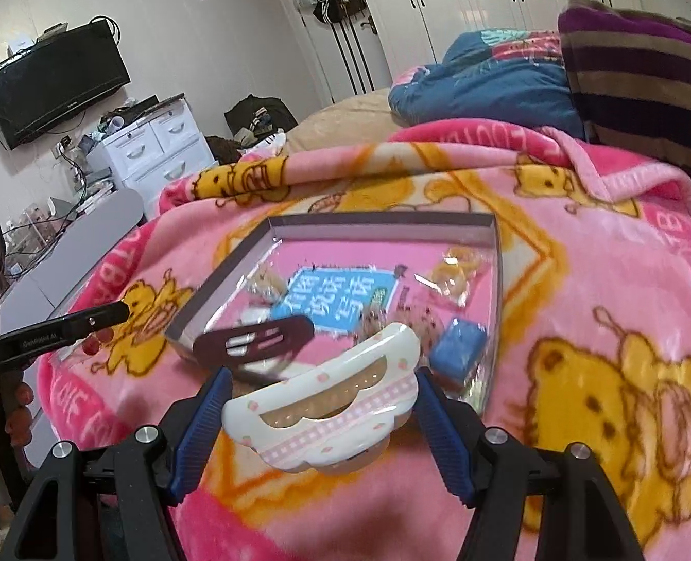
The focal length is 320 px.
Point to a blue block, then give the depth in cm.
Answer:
(458,346), 21.2 cm

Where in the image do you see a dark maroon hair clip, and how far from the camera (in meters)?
(253, 346), 0.242 meters

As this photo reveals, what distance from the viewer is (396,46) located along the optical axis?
6.590 ft

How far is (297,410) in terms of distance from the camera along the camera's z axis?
0.099 meters

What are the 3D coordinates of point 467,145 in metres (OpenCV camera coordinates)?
(0.199, -0.216, 0.449)

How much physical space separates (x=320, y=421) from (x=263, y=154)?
0.742 meters

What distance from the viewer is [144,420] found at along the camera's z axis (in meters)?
0.249

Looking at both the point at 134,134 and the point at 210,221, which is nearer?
the point at 210,221

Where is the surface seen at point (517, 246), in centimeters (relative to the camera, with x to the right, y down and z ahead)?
(19.2, -3.9, 31.3)

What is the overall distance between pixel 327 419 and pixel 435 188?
0.420 metres

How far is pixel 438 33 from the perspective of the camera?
1.808 meters

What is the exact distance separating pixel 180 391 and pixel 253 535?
168mm

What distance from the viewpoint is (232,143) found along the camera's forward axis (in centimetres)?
164.7

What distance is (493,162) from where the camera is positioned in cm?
43.3

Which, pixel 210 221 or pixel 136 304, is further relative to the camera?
pixel 210 221

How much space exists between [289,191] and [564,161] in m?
0.486

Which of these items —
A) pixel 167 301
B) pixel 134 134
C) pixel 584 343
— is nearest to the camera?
pixel 584 343

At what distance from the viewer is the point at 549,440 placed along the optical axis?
161mm

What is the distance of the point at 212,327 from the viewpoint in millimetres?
338
